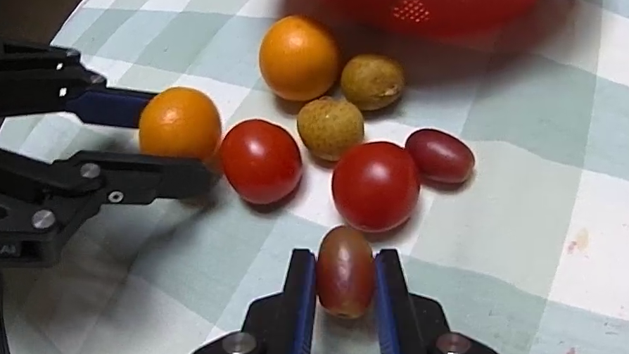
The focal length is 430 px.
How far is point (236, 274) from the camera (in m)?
0.160
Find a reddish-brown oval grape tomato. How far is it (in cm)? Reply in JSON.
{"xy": [345, 280], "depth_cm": 12.0}
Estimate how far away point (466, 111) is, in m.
0.179
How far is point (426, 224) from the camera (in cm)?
15.5
